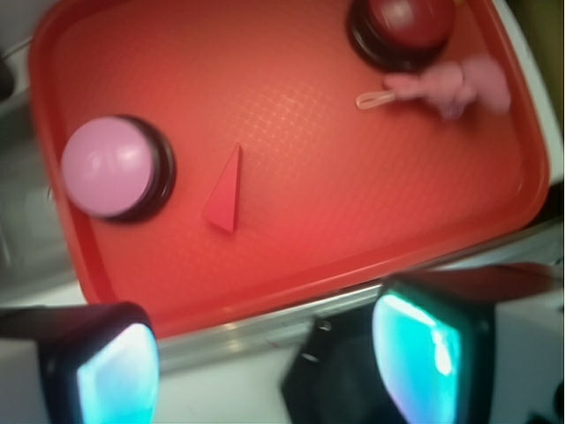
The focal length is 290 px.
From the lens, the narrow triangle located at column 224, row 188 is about 9.3 in away.
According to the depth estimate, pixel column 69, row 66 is 9.8 in from the camera.
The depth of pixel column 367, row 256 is 9.6 in.
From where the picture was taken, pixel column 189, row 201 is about 9.8 in away.
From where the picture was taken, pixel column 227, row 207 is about 9.3 in away.
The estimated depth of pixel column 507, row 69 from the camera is 9.4 in.
